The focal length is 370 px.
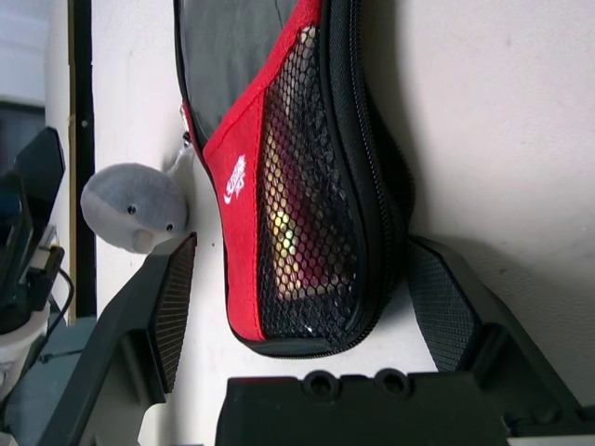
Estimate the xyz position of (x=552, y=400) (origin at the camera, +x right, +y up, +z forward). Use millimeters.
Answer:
(49, -33, 68)

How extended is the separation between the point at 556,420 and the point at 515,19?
0.104 meters

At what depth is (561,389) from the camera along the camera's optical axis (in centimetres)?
6.9

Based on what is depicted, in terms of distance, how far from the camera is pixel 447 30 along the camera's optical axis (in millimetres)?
122

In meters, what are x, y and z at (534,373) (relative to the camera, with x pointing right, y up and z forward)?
(0.048, -0.030, 0.072)

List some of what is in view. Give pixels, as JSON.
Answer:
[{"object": "ping-pong paddle", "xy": [289, 214]}]

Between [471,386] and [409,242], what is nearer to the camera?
[471,386]

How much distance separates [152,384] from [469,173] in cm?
10.9

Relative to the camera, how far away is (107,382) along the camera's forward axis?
2.67 inches

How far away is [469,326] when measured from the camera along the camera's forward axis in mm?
84

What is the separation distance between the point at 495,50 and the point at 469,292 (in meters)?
0.075

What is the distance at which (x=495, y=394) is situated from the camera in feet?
0.272

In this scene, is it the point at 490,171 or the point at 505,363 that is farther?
the point at 490,171

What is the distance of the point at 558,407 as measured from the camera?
67 mm

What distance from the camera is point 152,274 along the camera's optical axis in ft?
0.304

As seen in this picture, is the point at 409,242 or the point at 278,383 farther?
the point at 409,242

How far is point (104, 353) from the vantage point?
7.1 cm
